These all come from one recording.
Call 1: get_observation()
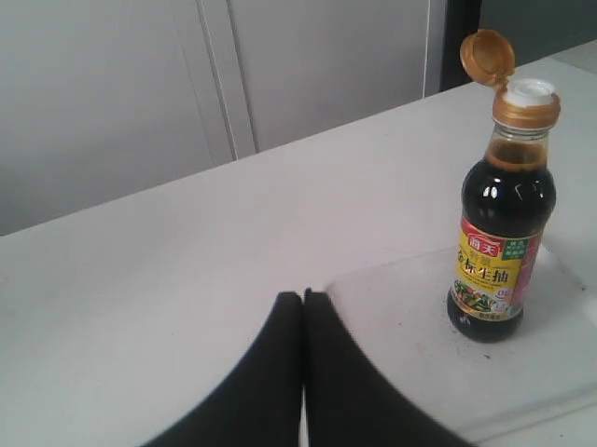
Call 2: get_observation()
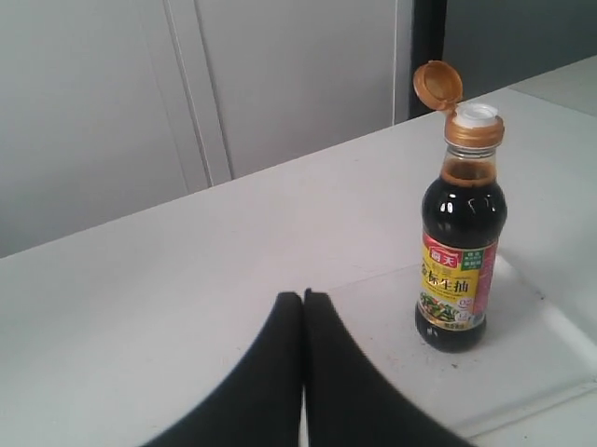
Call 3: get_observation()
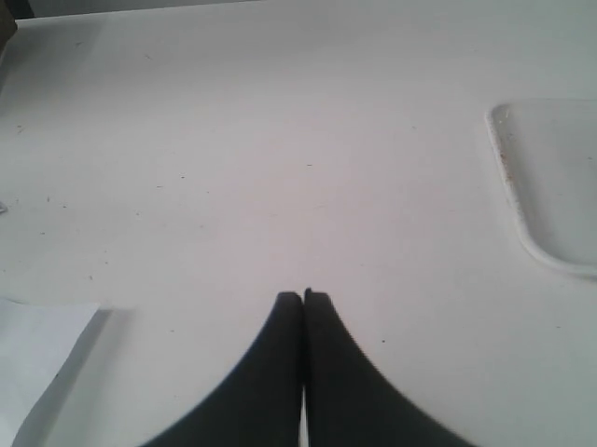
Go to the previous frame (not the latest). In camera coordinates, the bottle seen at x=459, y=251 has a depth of 37.5 cm.
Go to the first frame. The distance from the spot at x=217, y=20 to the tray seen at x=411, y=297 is 78.0 cm.
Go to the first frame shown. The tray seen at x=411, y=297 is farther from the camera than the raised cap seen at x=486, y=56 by 15.7 cm.
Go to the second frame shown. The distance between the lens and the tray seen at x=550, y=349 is 42.5 cm.
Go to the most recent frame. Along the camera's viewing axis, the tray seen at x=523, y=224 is 30.7 cm out.
